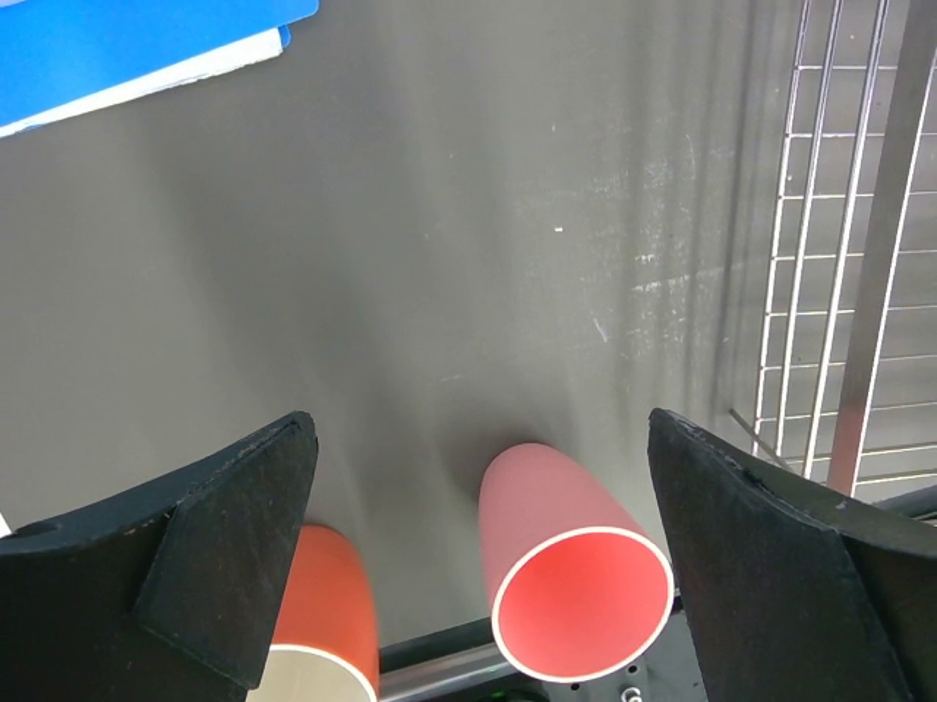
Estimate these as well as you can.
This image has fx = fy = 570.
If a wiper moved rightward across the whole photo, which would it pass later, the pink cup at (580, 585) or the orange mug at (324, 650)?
the pink cup

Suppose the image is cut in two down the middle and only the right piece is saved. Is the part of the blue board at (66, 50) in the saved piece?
no

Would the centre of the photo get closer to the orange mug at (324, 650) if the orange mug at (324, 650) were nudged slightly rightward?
yes

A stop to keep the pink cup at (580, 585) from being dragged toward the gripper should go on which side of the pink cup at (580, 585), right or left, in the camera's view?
left

